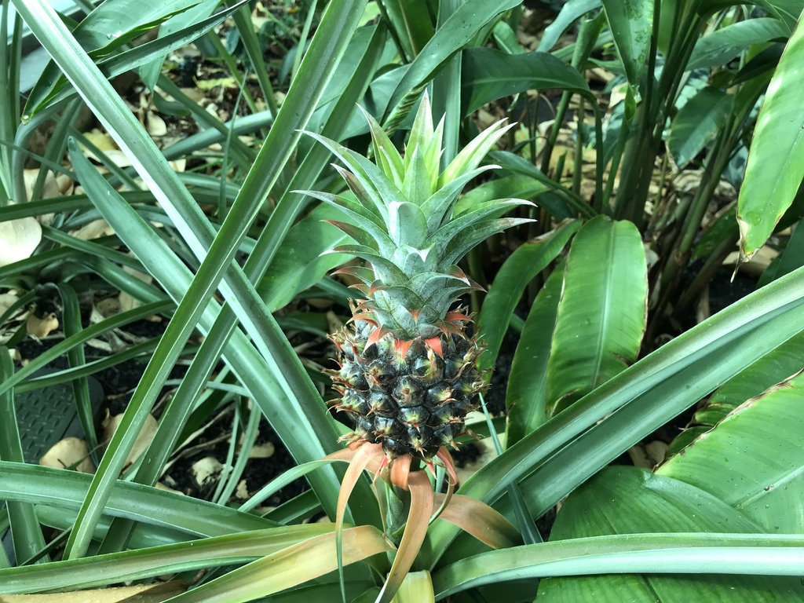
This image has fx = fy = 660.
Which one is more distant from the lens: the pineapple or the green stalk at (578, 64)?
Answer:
The green stalk.
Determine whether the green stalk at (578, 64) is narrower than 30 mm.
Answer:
Yes.
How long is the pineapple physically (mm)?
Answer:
Roughly 231 mm.
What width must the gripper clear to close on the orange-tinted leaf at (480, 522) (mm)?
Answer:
Roughly 24 mm.
